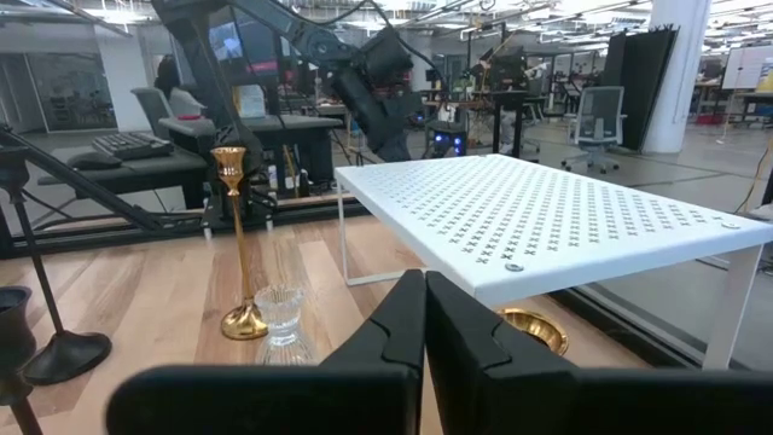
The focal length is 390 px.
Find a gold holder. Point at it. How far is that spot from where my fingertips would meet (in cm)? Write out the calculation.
Where the fingertips would meet: at (425, 287), depth ≈ 10.9 cm
Gold holder: at (243, 326), depth ≈ 41.2 cm
Ahead = object depth - fingertip depth = 41.2 - 10.9 = 30.3 cm
Right of the fingertips ≈ -16.2 cm
Down from the fingertips ≈ 9.3 cm
Straight-line distance = sqrt(ahead^2 + right^2 + down^2) = sqrt(30.3^2 + (-16.2)^2 + 9.3^2) = 35.6 cm
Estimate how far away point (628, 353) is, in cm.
38.1
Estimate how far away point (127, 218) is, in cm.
65.8
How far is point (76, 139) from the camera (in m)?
3.60
